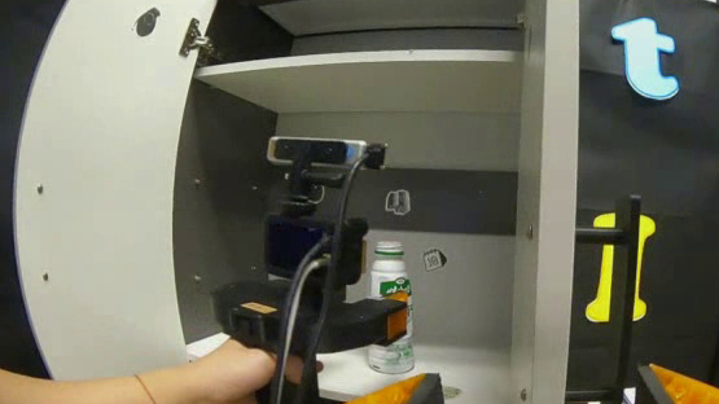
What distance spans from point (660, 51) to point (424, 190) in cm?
89.8

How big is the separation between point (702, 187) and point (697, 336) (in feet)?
1.676

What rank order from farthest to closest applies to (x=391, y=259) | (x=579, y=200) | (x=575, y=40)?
(x=579, y=200), (x=391, y=259), (x=575, y=40)

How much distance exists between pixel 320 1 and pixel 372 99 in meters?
0.210

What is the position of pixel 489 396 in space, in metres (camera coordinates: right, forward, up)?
(0.139, 0.456, -0.281)

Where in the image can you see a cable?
(288,323)

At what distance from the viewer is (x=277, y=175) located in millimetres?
862

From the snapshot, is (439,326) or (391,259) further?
(439,326)

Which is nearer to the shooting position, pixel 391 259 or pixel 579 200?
pixel 391 259

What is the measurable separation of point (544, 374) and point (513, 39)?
700mm

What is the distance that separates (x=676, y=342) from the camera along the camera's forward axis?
0.855 meters

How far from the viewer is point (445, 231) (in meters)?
0.724

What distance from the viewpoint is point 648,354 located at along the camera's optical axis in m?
0.882

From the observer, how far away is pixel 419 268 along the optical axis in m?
0.738

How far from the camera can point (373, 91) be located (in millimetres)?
622

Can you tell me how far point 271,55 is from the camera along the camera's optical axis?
75.3cm

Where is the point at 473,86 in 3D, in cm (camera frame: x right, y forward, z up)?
(15.1, 54.6, 18.5)

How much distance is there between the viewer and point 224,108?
655mm
